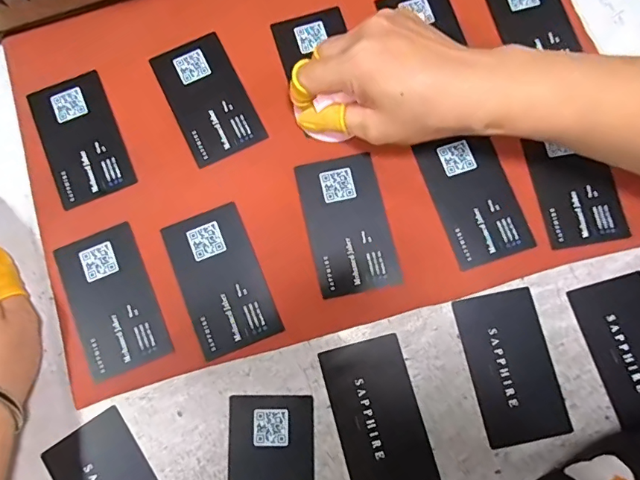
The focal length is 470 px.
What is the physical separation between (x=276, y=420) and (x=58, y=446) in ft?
0.424

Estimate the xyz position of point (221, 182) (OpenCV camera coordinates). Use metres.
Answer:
(-0.064, -0.037, 0.297)

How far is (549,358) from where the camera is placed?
0.295 meters

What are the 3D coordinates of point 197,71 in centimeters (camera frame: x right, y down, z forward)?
(-8.3, -11.5, 31.3)

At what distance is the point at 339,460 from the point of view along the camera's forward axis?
10.83 inches

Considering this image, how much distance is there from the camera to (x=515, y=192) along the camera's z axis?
30.6 cm

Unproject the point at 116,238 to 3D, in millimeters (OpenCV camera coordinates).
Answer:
(-128, -1, 286)

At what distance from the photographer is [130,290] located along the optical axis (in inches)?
11.04

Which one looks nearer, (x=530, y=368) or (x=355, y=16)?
(x=530, y=368)

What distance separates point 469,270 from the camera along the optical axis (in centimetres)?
29.4

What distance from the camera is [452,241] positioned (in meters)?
0.296

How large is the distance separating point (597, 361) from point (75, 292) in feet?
1.049

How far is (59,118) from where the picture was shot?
300 mm

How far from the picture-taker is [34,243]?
289 mm

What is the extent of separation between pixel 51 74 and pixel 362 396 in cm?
29.2

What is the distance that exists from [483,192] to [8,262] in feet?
0.992

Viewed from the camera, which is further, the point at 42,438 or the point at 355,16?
the point at 355,16

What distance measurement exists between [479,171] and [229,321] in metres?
0.184

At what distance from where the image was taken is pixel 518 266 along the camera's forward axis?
29.6 centimetres

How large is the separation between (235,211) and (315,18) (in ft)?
0.483
